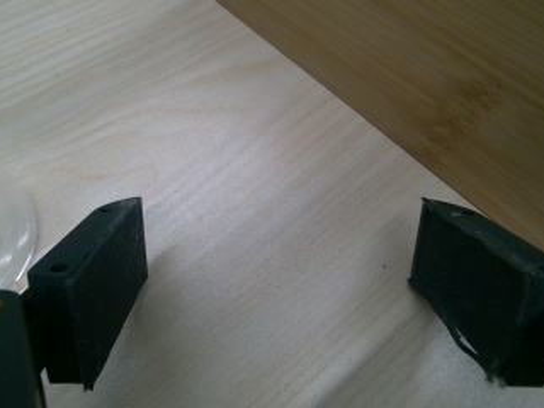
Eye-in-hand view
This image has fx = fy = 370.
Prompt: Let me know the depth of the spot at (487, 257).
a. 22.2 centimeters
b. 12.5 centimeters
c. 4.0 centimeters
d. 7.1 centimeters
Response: d.

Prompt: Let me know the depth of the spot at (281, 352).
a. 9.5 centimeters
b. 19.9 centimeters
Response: a.

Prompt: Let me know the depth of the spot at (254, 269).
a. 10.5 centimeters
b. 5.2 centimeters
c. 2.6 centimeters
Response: a.

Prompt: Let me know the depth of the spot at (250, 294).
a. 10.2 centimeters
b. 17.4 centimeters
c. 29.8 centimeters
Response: a.

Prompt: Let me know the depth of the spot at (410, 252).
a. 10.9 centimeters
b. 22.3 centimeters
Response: a.

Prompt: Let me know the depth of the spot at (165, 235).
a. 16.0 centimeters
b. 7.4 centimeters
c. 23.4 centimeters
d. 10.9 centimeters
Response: d.

